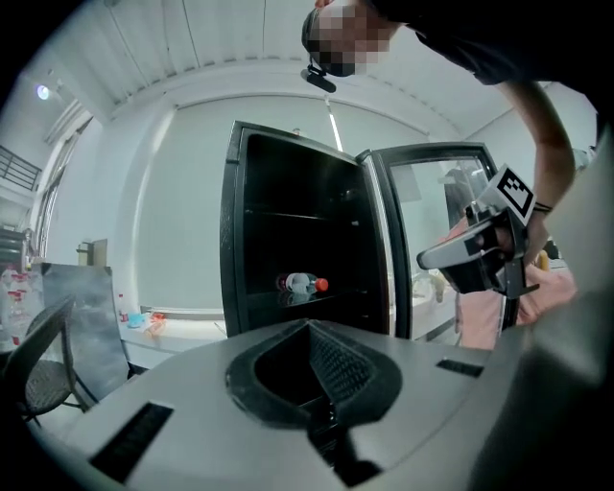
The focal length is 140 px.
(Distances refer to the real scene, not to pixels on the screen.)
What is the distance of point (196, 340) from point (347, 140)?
77.08 inches

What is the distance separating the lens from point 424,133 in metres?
1.52

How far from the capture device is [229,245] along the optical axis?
18.7 centimetres

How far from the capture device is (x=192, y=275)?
2.803 feet

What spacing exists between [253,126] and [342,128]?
145.2 centimetres

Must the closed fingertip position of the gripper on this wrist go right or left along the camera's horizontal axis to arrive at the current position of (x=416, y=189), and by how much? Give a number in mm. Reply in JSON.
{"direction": "right", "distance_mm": 293}

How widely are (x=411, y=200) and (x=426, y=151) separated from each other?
0.15 meters

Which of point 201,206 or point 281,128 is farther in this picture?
point 281,128

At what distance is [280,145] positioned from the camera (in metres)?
0.27

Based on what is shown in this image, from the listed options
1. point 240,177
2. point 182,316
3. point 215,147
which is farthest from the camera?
point 215,147

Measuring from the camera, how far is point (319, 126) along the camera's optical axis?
117.5 centimetres

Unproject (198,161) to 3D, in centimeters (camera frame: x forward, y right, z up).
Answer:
(94.1, -91.7, 72.3)

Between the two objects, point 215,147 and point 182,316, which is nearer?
point 182,316

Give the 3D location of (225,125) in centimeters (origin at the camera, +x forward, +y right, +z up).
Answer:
(101.9, -77.0, 115.9)

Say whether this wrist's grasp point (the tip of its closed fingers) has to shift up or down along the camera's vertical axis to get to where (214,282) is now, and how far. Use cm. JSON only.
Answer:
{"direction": "down", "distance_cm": 18.8}

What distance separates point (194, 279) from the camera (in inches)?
33.63

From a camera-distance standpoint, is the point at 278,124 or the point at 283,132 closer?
the point at 283,132

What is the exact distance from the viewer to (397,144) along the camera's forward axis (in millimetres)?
1352

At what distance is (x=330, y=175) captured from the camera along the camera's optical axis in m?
0.36

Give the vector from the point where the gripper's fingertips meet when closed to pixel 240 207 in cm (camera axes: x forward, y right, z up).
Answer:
(10.6, -11.5, 11.7)

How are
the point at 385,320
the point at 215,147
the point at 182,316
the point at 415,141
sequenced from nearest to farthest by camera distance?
the point at 385,320, the point at 182,316, the point at 215,147, the point at 415,141

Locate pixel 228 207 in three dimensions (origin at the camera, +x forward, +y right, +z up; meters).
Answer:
(0.210, -0.125, 0.063)

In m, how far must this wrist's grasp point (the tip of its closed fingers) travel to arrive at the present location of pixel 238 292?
0.12

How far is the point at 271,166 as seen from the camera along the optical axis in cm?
30.0

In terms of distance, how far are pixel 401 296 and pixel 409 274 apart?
0.06m

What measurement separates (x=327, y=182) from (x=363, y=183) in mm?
107

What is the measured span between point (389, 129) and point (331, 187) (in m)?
1.88
